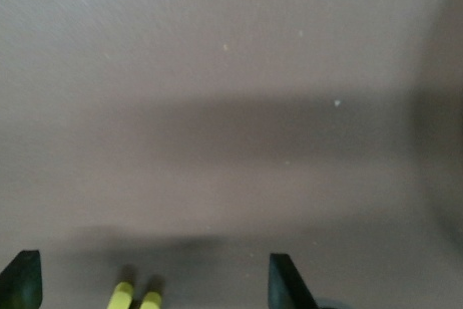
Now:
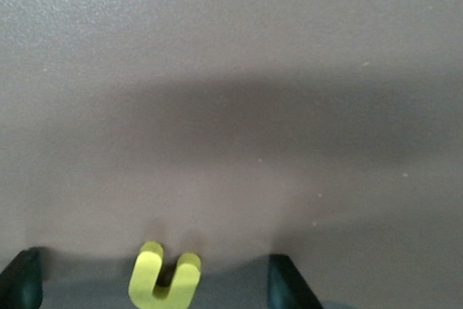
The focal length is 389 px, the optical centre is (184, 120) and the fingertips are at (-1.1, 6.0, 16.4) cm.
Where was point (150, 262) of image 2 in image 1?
[122, 298]
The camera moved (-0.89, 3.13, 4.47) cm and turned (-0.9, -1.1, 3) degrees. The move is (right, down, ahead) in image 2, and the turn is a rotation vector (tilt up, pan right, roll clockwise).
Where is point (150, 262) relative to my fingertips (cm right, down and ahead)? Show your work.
In image 1: (122, 298)
Lens distortion: small
Without the rotation = (122, 298) rotated by (0.9, 1.1, -3) degrees = (139, 293)
Disparity in y = 293 - 262 = 31 px
Pixels from centre = 293 - 120 = 173 px
Depth = (focal length · move down - pixels from centre · move ahead) / disparity = (389 · 3.13 - 173 · 4.47) / 31 = (1217.57 - 773.31) / 31 = 444.26 / 31 = 14.3 cm
Right of the camera = (x - centre x) · depth / focal length = (150 - 184) · 14.3 / 389 = -1.2 cm
Down from the camera = (y - centre y) · depth / focal length = (262 - 120) · 14.3 / 389 = 5.2 cm
From the fingertips = (right, down, depth) - fingertips = (-1.2, 5.2, 14.3) - (-1.1, 6.0, 16.4) = (-0.1, -0.8, -2.1) cm
Is that point where the fingertips would close? yes
